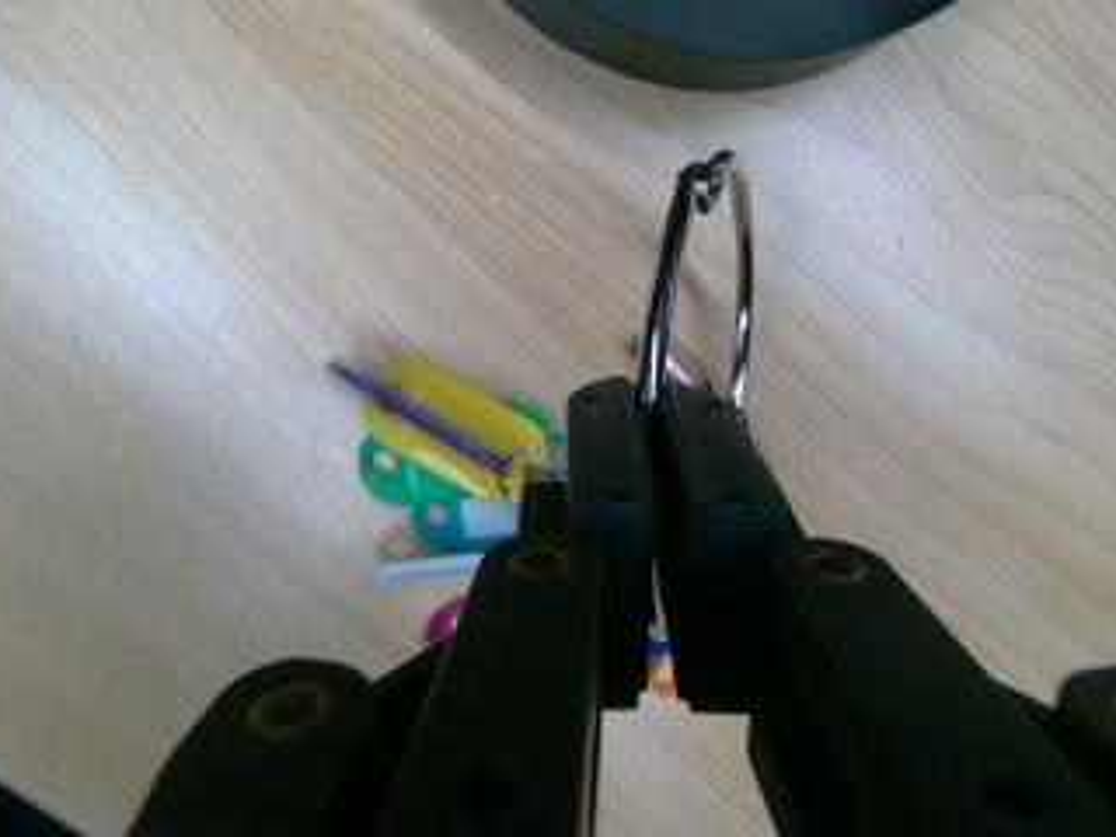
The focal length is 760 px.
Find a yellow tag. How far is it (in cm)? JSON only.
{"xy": [493, 427], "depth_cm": 17.9}
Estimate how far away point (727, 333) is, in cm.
18.9
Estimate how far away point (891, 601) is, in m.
0.069
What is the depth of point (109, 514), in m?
0.183
